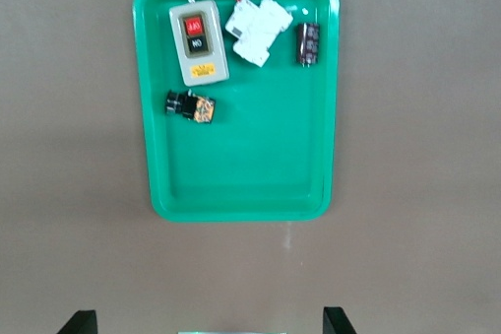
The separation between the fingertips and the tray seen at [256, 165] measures 0.41 metres.
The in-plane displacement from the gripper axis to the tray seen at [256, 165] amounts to 0.04 metres right and 0.04 metres up.
